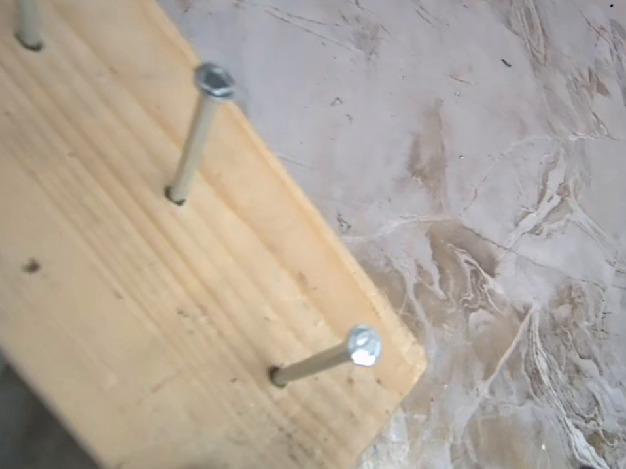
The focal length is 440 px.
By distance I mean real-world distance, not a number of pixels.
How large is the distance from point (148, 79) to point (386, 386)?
0.108 meters

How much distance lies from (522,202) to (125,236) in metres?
0.202

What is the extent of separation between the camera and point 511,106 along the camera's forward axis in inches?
10.48

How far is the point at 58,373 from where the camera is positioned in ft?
0.359

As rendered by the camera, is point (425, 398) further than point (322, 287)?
Yes

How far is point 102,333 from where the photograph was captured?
0.376ft

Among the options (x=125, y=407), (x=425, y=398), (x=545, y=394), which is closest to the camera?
(x=125, y=407)

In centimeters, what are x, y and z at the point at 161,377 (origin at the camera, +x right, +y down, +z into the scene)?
(-3.3, 3.1, 11.5)

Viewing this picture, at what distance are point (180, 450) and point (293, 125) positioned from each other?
0.424 feet

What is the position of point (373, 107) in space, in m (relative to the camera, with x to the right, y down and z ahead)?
(0.032, -0.059, 0.221)

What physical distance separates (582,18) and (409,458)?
38.0 cm

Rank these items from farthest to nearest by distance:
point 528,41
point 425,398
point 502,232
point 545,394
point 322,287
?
1. point 528,41
2. point 502,232
3. point 545,394
4. point 425,398
5. point 322,287

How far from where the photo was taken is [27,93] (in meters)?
0.130

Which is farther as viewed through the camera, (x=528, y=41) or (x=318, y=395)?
(x=528, y=41)

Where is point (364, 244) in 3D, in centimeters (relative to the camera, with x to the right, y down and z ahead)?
(2.3, 0.4, 19.1)

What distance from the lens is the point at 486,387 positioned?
186mm

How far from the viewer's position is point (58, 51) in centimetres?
13.6

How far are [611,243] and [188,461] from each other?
27.4cm

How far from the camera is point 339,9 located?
0.236m

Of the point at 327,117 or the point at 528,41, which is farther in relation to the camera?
the point at 528,41

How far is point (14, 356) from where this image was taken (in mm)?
109

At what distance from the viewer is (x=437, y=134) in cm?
23.1

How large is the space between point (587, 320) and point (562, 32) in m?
0.234
